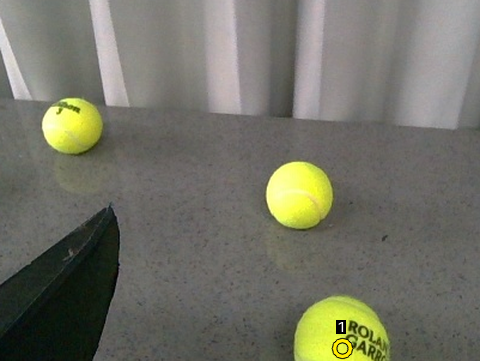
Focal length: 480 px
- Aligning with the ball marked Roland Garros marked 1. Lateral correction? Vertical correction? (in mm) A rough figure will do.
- Right by 39 mm, down by 219 mm
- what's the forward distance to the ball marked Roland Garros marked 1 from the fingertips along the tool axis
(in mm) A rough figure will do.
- 119 mm
